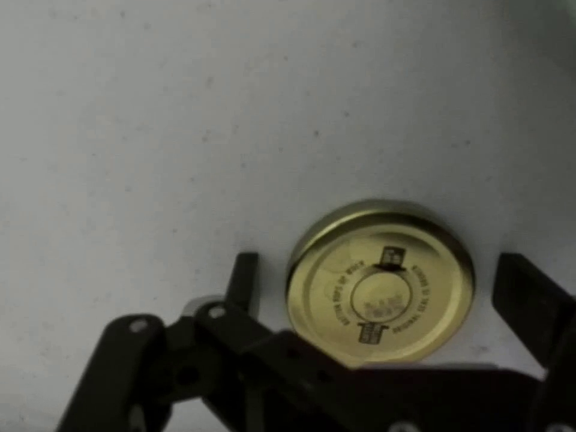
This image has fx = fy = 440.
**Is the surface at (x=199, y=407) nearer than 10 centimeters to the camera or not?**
No.

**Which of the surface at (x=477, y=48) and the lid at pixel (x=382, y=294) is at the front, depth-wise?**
The surface at (x=477, y=48).

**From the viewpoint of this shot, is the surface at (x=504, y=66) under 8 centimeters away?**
No.

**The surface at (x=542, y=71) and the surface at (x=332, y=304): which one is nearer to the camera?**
The surface at (x=542, y=71).

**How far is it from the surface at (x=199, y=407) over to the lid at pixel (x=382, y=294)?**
About 9.0 centimeters.

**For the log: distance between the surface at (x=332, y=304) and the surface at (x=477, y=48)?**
About 9.3 centimeters.

